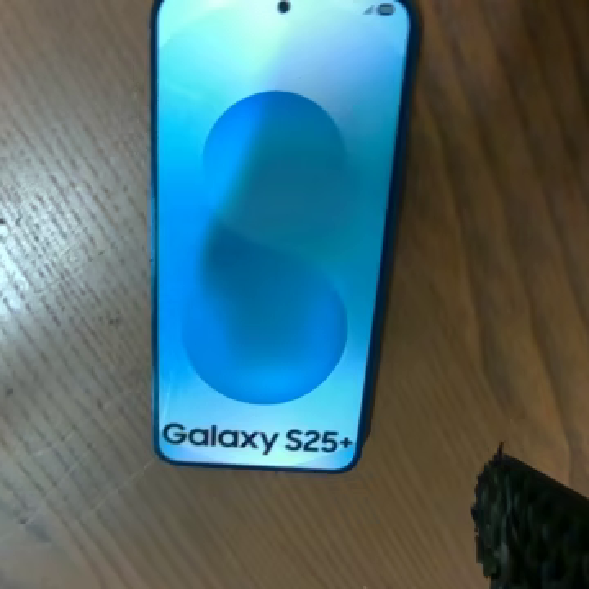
(1) Break down the path from the hand to the phone seen at [282, 74] into its three gripper-frame parts.
A: right 1.7 cm / down 6.2 cm / forward 9.8 cm
B: right 1.7 cm / up 6.2 cm / forward 9.8 cm
Solution: B
